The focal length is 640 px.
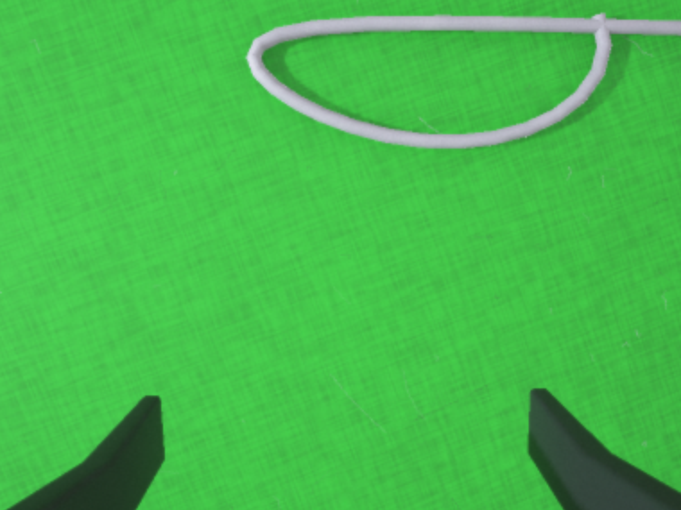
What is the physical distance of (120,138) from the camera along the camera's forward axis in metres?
0.269

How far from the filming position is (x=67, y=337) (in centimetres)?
27.0

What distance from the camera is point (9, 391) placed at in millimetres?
268

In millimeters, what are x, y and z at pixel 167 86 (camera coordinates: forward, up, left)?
(270, 70, 72)

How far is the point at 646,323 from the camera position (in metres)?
0.293

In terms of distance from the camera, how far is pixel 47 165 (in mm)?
267

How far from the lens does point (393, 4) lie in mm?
277

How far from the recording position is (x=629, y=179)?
29.0 centimetres

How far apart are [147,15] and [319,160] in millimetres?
92

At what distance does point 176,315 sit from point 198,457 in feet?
0.205

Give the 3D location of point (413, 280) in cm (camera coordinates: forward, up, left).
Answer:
(28.2, -1.1, -3.2)

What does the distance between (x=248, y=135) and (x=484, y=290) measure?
12.4 centimetres

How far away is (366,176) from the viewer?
0.279m

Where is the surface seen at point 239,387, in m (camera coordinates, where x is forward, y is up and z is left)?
(0.277, -0.058, 0.044)

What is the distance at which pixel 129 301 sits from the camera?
0.891 feet
